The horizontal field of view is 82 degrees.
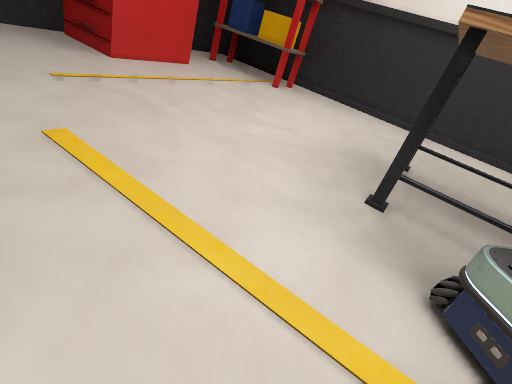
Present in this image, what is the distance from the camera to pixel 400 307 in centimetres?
89.9

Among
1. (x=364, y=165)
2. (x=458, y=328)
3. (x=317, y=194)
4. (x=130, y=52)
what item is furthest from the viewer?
(x=130, y=52)

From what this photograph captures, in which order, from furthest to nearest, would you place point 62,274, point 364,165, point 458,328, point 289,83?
point 289,83 > point 364,165 > point 458,328 > point 62,274

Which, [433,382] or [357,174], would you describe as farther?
[357,174]

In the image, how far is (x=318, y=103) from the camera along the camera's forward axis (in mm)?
3399

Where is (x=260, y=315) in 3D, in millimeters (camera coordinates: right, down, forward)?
(11, 305, 732)

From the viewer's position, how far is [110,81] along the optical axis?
1940 millimetres

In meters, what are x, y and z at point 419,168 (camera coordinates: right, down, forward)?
(1.259, -0.181, 2.281)

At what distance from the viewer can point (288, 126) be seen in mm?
2235

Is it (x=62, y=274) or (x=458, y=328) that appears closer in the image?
(x=62, y=274)

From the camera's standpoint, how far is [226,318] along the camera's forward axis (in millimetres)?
698

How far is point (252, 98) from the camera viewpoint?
2.68m

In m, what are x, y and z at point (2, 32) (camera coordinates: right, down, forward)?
(-1.875, -1.180, 2.191)

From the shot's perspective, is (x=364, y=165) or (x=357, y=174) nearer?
(x=357, y=174)

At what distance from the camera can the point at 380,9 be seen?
132.73 inches

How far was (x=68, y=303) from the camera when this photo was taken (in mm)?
621

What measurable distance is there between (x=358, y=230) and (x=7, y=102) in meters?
1.61

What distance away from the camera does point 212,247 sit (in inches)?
34.50

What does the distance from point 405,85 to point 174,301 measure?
3.72 meters

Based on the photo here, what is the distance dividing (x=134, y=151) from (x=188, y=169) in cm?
23.9

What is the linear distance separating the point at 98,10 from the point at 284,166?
6.916 ft

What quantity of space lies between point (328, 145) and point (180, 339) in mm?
1757

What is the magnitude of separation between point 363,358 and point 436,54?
11.837 feet
